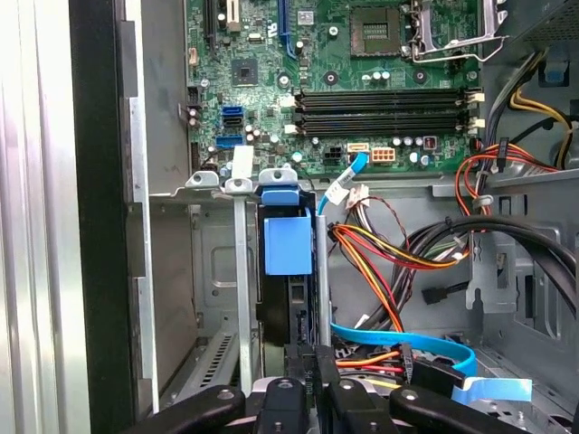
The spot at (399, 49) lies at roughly 0.30 m from the camera.
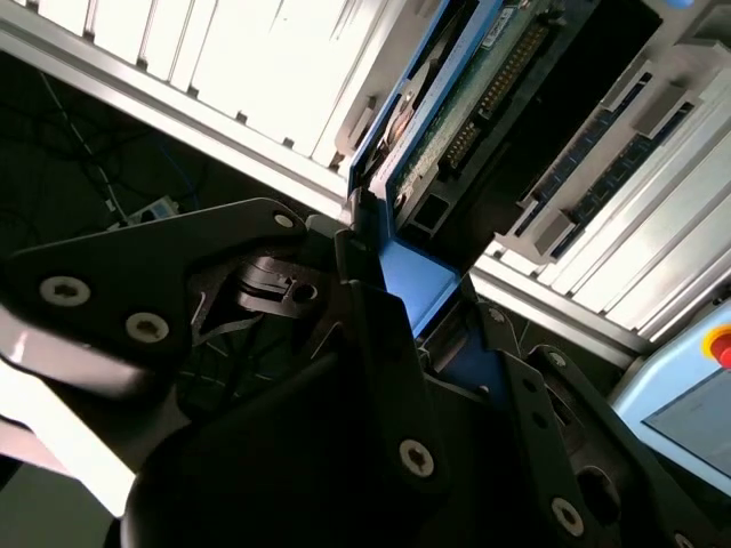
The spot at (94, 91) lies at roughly 0.34 m from the camera.
